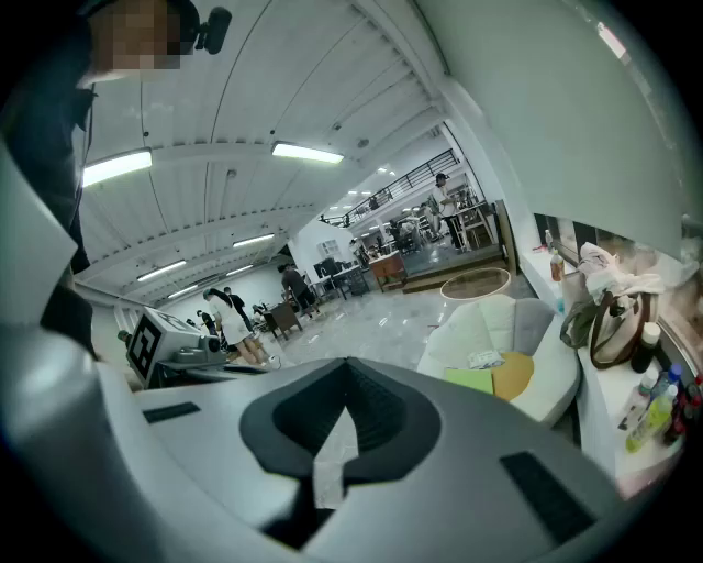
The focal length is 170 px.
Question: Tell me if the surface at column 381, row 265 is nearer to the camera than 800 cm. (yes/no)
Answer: yes

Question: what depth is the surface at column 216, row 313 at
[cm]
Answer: It's roughly 207.1 cm from the lens.

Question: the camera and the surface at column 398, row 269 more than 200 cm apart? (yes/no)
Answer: yes

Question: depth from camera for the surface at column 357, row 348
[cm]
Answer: About 205.0 cm from the camera.

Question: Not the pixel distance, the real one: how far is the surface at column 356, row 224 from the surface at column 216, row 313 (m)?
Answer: roughly 4.035 m

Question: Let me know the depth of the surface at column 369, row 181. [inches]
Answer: 182.4 in from the camera.

